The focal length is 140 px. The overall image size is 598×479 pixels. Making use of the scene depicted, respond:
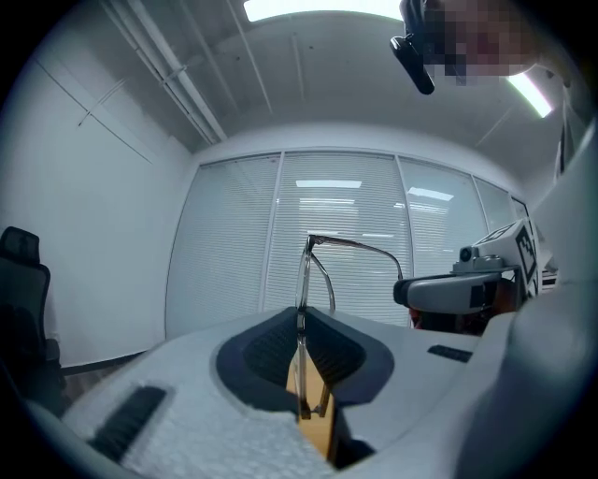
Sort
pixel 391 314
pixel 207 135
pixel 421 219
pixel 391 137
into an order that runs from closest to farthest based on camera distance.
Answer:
pixel 391 314 < pixel 421 219 < pixel 391 137 < pixel 207 135

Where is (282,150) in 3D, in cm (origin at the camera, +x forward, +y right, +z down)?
(122.9, -15.6, -86.0)

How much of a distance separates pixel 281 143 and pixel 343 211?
95.1cm

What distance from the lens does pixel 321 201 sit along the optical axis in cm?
107.2

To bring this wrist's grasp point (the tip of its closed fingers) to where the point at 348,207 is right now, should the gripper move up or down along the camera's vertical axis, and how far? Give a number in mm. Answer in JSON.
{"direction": "up", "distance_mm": 296}

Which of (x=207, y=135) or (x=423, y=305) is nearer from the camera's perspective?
(x=423, y=305)

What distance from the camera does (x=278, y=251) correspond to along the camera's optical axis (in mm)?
1022

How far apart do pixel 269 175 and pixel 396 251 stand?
1222 millimetres

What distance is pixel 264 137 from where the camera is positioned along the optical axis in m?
1.329

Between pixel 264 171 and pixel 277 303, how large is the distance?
1133 millimetres

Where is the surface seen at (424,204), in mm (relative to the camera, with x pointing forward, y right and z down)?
(947, 1073, -294)

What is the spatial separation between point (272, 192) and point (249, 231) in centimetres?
38.1

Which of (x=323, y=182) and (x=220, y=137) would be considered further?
(x=220, y=137)

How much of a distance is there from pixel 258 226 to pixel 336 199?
65.4 cm

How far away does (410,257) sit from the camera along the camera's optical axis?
878 millimetres

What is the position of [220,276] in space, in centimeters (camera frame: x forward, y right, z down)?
(103.2, -63.5, 30.4)

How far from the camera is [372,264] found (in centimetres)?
91.3

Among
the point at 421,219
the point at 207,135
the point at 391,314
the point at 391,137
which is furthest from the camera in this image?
the point at 207,135

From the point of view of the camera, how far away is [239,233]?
1.100m

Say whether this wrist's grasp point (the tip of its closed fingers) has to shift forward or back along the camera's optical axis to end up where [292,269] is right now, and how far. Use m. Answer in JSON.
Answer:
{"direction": "forward", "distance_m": 0.867}

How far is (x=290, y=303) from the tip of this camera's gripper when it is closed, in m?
0.906

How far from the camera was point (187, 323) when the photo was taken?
970 mm

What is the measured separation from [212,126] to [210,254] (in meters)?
1.436

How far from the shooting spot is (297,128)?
1.303 meters

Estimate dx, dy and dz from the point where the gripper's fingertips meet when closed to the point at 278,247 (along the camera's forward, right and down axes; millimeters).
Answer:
(919, -154, 10)

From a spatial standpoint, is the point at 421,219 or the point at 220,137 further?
the point at 220,137

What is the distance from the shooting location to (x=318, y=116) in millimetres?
1325
